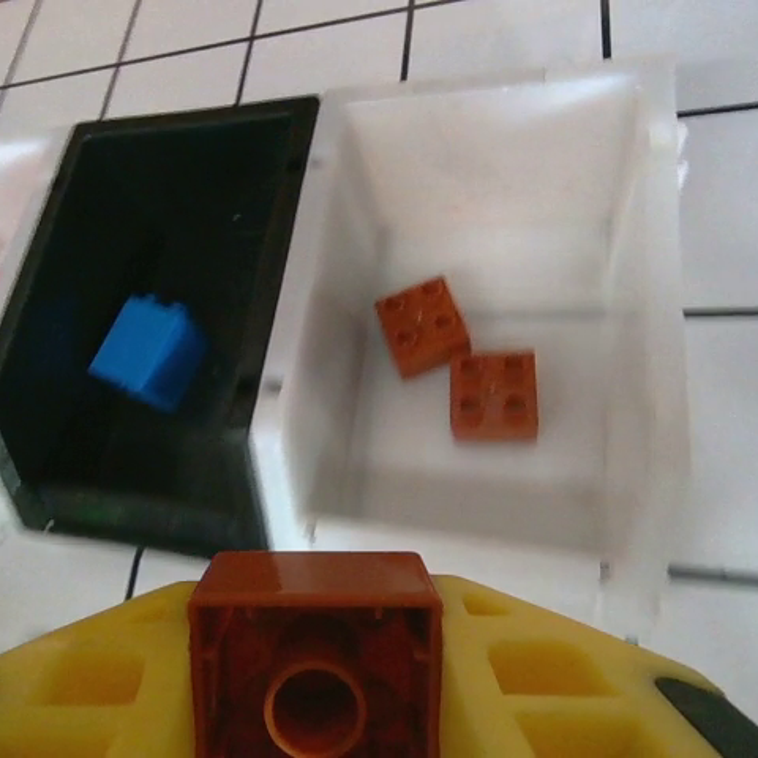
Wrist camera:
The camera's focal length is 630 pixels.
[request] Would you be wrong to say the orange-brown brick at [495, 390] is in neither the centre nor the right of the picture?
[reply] yes
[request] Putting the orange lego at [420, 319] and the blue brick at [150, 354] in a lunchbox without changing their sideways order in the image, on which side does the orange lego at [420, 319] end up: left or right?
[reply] right
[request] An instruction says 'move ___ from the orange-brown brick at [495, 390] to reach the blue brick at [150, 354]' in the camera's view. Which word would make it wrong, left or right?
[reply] right
